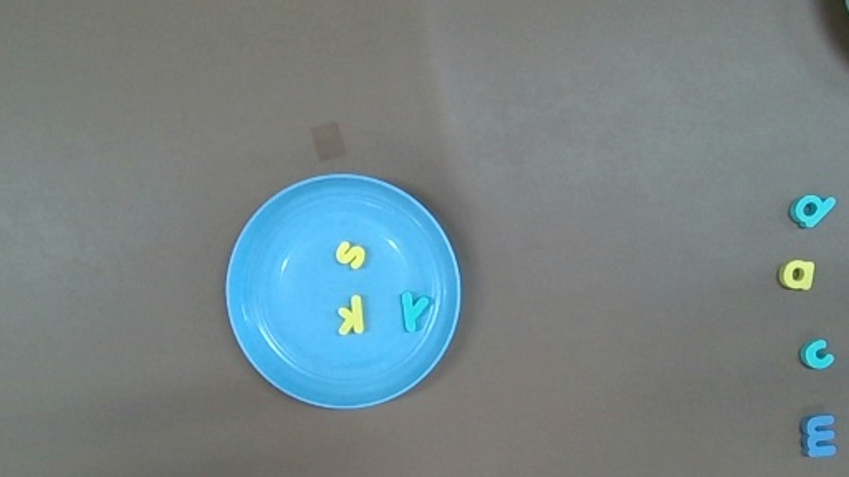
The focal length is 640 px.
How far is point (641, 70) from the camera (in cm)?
53.7
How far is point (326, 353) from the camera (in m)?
0.56
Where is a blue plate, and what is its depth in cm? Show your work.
Pixel: (340, 252)
Opposite edges: (227, 292), (459, 292)
Size in the image = 459 − 227 = 232 px
Physical size ≈ 19.6 cm
Depth = focal length × physical size / size in the image = 640 × 19.6 / 232 = 54.1 cm
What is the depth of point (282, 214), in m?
0.55
